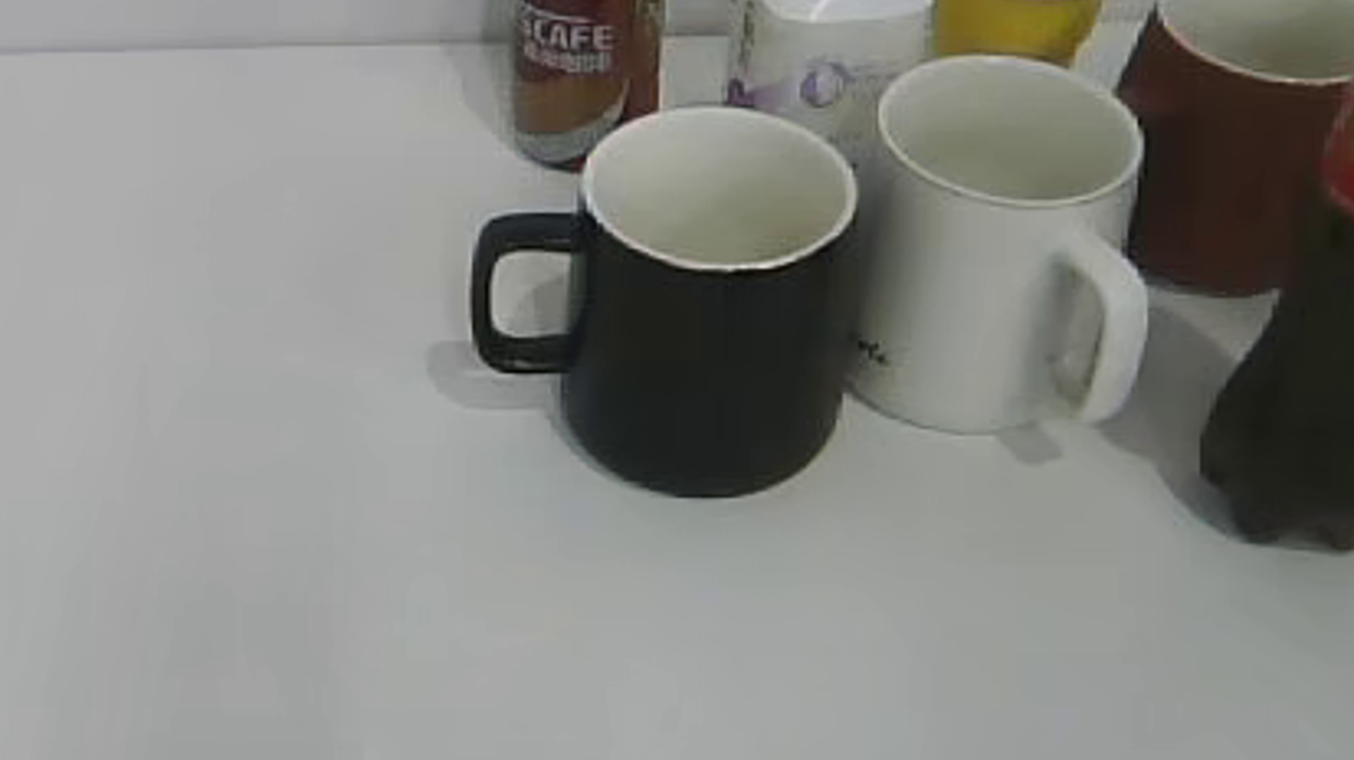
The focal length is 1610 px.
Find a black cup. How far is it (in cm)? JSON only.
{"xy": [703, 352], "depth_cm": 45.4}
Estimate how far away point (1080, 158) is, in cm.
50.8
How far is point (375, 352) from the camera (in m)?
0.536
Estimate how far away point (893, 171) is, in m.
0.482
